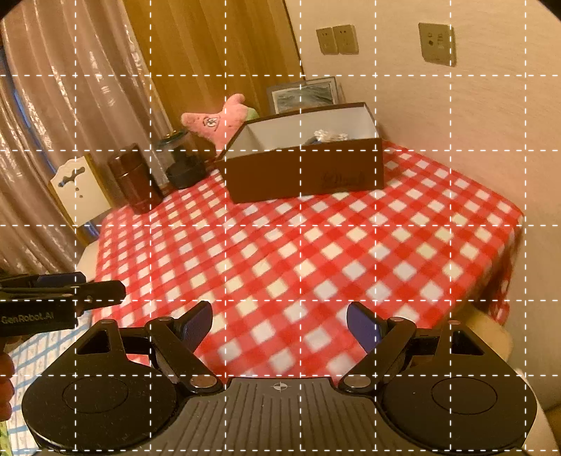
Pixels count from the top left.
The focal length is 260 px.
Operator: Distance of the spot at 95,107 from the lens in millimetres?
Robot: 1114 millimetres
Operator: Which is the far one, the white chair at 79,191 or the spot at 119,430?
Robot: the white chair at 79,191
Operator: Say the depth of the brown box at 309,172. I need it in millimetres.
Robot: 508 millimetres
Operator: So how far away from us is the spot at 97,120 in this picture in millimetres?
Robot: 1160 millimetres
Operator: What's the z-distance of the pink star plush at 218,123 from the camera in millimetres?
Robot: 709 millimetres
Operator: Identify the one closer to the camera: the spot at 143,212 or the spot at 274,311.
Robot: the spot at 274,311
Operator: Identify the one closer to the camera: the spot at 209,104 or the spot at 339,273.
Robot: the spot at 339,273
